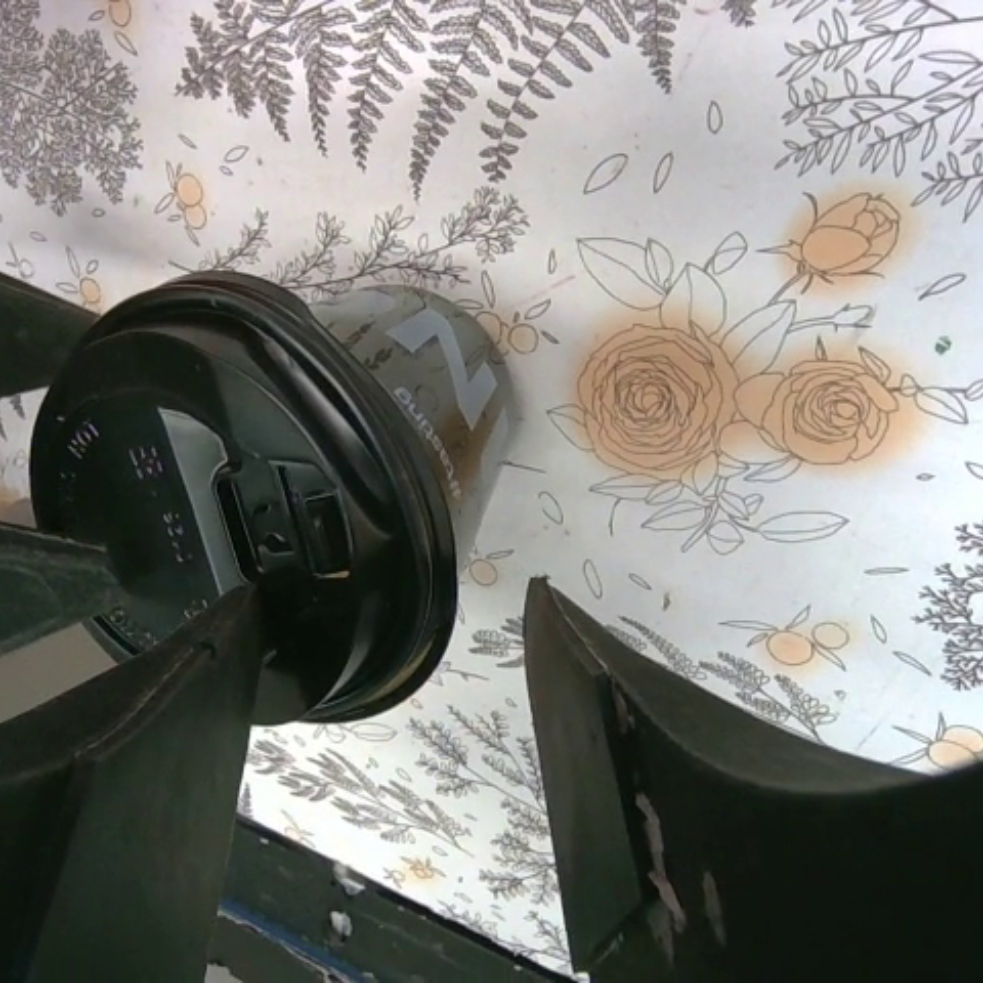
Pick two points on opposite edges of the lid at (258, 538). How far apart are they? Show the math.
Actual size ~ 9.2 cm
Opposite edges: (130, 299), (355, 718)
Apparent size = sqrt((355 - 130)**2 + (718 - 299)**2) = 476 px
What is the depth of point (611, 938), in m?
0.09
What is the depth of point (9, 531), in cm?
13.7
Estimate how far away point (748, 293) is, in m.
0.19
